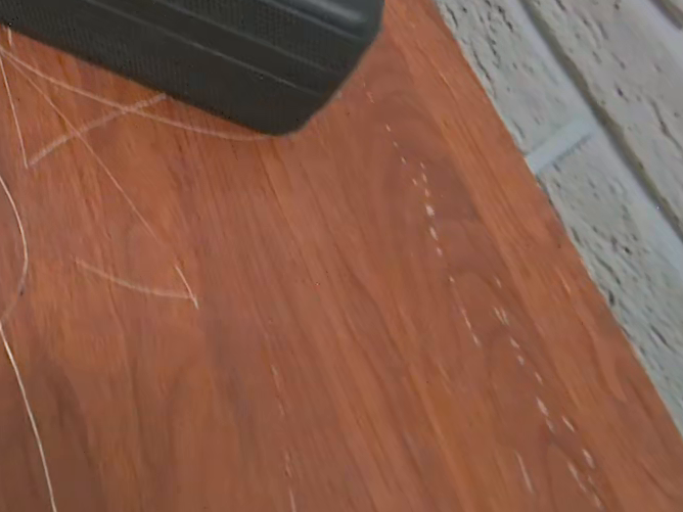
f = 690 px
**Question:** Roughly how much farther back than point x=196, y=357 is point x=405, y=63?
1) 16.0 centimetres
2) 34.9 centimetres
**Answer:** 1) 16.0 centimetres

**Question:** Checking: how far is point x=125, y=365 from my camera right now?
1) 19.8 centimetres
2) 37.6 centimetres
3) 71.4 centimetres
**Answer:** 1) 19.8 centimetres

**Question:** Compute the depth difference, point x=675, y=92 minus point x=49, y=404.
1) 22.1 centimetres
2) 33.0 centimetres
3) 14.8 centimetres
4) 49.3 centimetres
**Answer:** 1) 22.1 centimetres

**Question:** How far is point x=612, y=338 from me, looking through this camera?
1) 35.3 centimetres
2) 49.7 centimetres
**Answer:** 1) 35.3 centimetres

